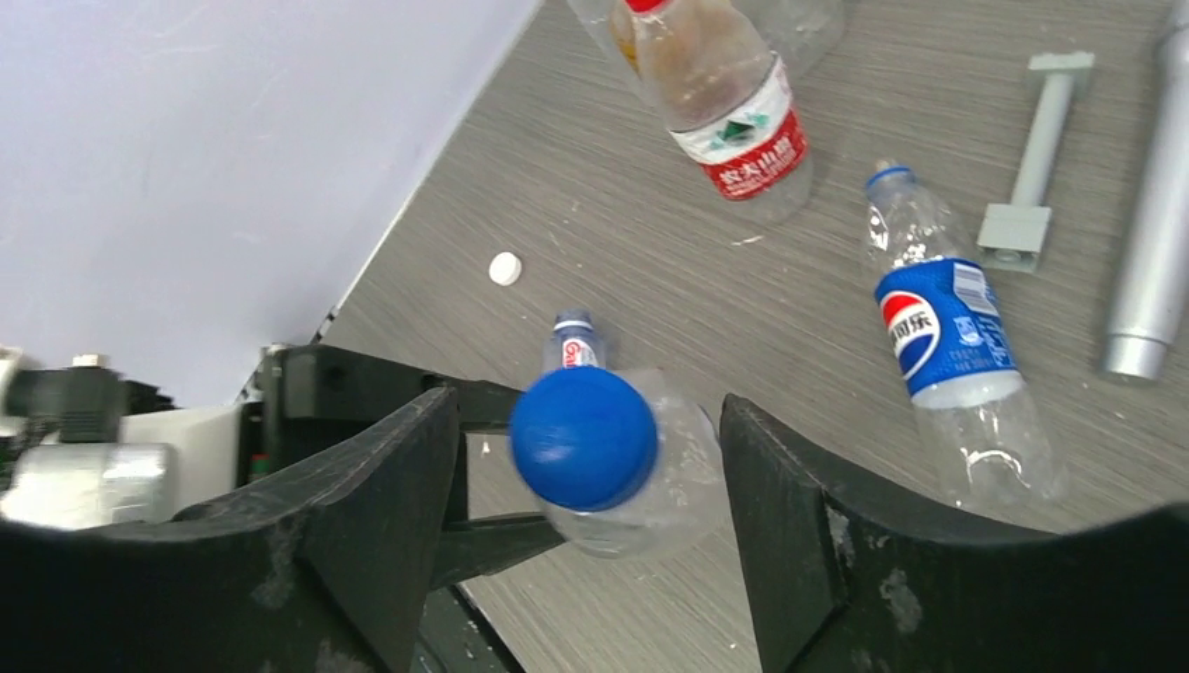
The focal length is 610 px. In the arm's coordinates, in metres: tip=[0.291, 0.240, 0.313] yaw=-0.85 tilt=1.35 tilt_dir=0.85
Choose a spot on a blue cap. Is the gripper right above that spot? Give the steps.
Blue cap: pixel (582, 436)
Where the gripper would land: (585, 406)
Error right in the image ≈ 0.012 m
Error up in the image ≈ -0.014 m
Image right, in the arm's axes = (cos(yaw), sin(yaw)) = (cos(-0.85), sin(-0.85)) = (0.660, -0.751)
Image up, in the arm's axes = (-sin(yaw), cos(yaw)) = (0.751, 0.660)
Move = error right * image right + error up * image up = 0.012 * (0.660, -0.751) + (-0.014) * (0.751, 0.660) = (-0.003, -0.018) m
New position = tip + move = (0.291, 0.240) + (-0.003, -0.018) = (0.288, 0.222) m
Distance to move = sqrt((-0.003)^2 + (-0.018)^2) = 0.018 m
Lined up (within 0.02 m)? 0.018 < 0.02, so yes
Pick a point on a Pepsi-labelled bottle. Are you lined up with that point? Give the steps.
Pepsi-labelled bottle: pixel (948, 337)
Where the gripper would land: (585, 406)
Error right in the image ≈ 0.090 m
Error up in the image ≈ 0.093 m
Image right, in the arm's axes = (cos(yaw), sin(yaw)) = (cos(-0.85), sin(-0.85)) = (0.660, -0.751)
Image up, in the arm's axes = (-sin(yaw), cos(yaw)) = (0.751, 0.660)
Move = error right * image right + error up * image up = 0.090 * (0.660, -0.751) + 0.093 * (0.751, 0.660) = (0.129, -0.006) m
New position = tip + move = (0.291, 0.240) + (0.129, -0.006) = (0.420, 0.234) m
Distance to move = sqrt(0.129^2 + (-0.006)^2) = 0.129 m
Lined up (within 0.02 m)? 0.129 >= 0.02, so no
